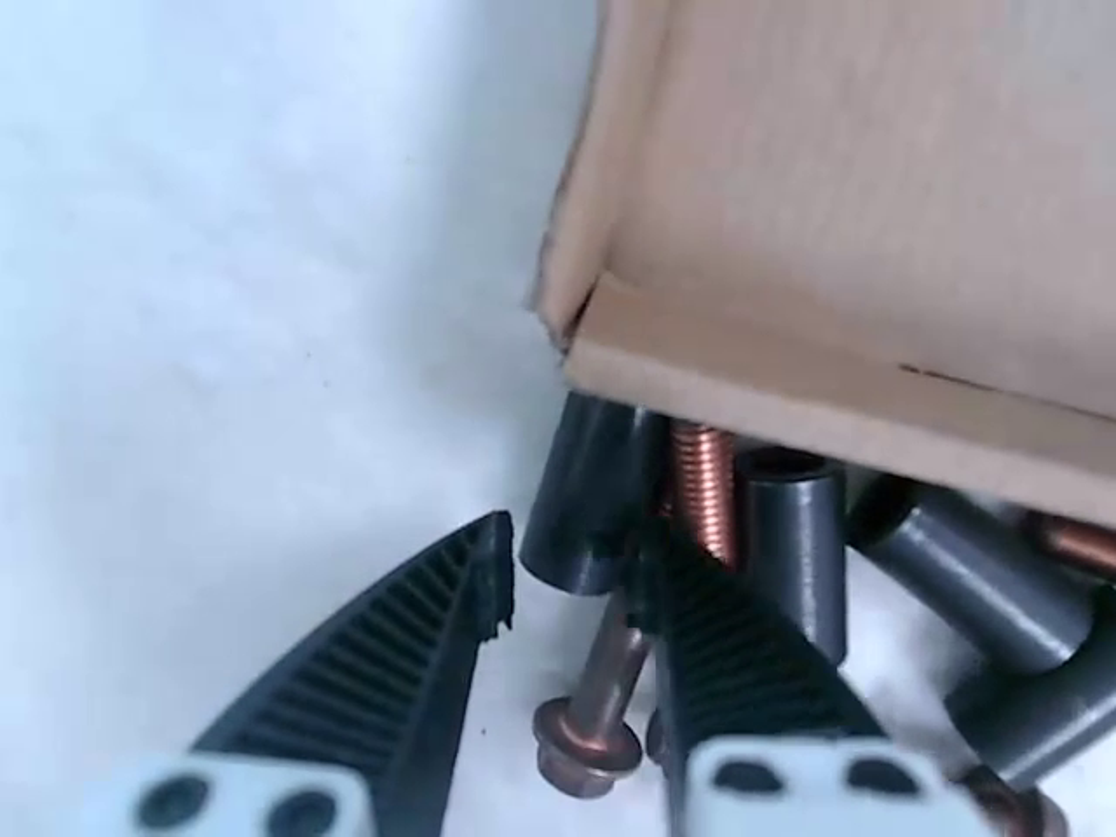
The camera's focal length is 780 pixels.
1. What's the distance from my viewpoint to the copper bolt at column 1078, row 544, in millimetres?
Approximately 132 mm.
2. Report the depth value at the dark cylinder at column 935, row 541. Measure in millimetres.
Approximately 130 mm.
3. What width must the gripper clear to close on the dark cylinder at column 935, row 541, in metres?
Approximately 0.019 m.
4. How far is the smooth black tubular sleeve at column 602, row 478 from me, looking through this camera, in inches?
Approximately 5.2 in.
